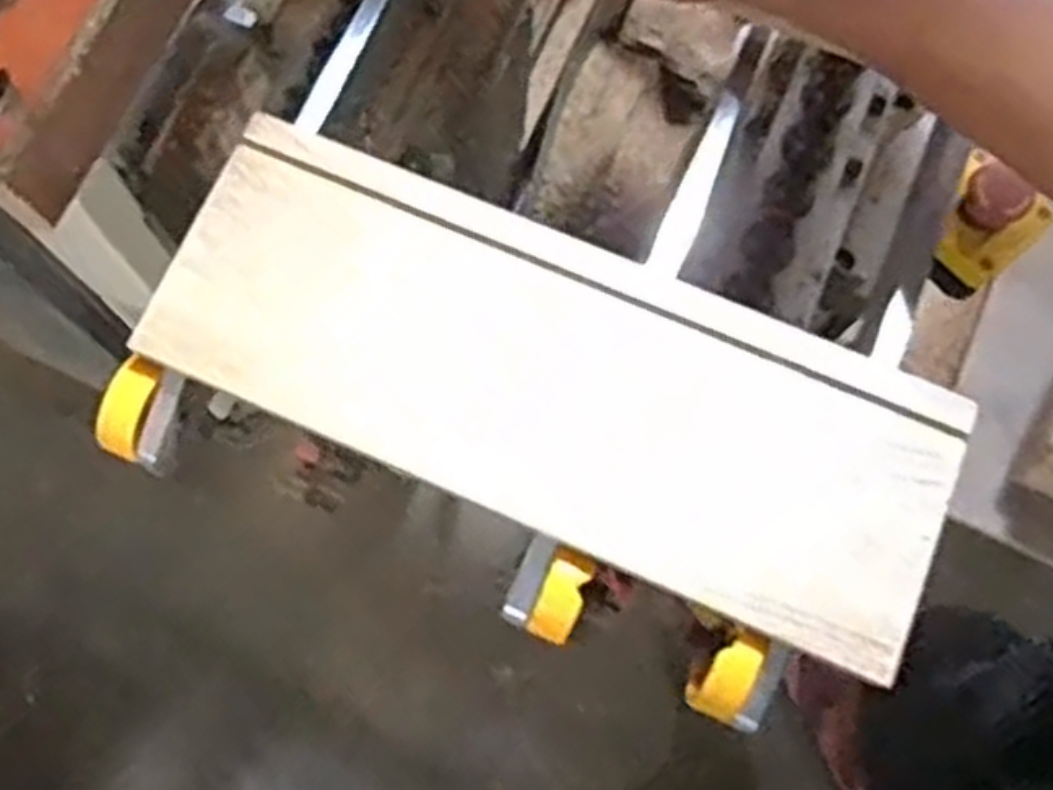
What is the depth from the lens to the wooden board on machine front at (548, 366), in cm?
45.7
